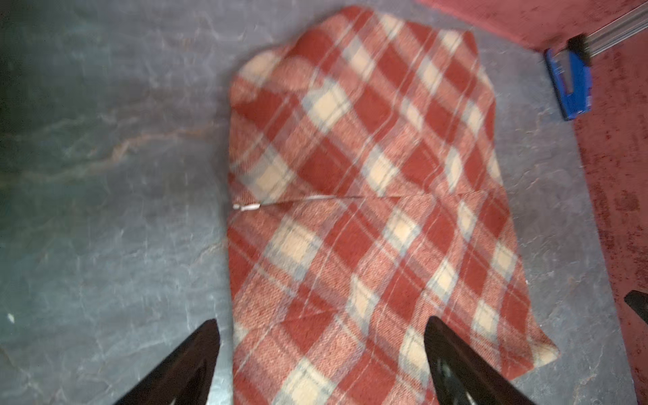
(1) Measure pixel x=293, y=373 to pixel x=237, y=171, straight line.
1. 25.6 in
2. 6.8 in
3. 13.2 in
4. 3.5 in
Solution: 2
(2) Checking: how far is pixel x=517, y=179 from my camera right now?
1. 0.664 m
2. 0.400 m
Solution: 2
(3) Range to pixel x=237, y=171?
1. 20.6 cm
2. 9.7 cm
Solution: 1
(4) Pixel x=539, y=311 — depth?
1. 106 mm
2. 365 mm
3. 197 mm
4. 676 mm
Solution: 2
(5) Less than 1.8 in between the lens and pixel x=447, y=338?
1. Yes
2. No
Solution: 2
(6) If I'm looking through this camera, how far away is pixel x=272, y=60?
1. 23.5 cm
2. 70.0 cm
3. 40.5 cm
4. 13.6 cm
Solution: 1
